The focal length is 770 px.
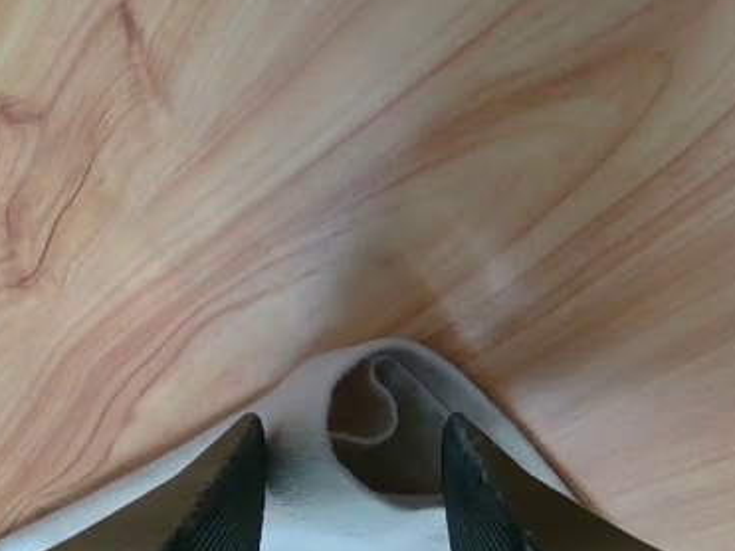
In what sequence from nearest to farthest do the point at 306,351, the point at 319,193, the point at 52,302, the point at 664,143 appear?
the point at 664,143
the point at 319,193
the point at 306,351
the point at 52,302

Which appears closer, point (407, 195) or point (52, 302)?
point (407, 195)

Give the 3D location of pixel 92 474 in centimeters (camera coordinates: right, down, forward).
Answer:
(-8.0, 5.8, 21.7)

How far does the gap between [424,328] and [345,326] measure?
1.7 centimetres

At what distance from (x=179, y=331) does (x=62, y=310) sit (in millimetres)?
33

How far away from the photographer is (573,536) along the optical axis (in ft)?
0.28

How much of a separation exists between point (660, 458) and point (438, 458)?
43 mm

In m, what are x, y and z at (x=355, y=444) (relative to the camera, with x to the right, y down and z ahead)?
(-0.002, 0.035, 0.155)

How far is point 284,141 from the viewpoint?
0.14 m

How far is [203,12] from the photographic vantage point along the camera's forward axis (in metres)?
0.13

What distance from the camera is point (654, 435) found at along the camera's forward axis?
5.55 inches

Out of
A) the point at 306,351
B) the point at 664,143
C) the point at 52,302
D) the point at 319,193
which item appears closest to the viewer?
the point at 664,143

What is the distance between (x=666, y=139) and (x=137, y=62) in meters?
0.09

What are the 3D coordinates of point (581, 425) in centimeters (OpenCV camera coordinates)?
(4.1, 2.9, 14.6)

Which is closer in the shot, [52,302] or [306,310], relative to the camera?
[306,310]

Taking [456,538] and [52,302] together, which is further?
[52,302]

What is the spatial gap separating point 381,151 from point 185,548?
0.07 metres

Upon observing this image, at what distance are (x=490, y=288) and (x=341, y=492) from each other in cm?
4.9

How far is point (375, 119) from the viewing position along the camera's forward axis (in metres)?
0.13

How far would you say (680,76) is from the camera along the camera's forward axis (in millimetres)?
109

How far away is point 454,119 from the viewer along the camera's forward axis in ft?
0.41

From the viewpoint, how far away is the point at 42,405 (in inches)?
8.18

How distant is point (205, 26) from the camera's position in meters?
0.13
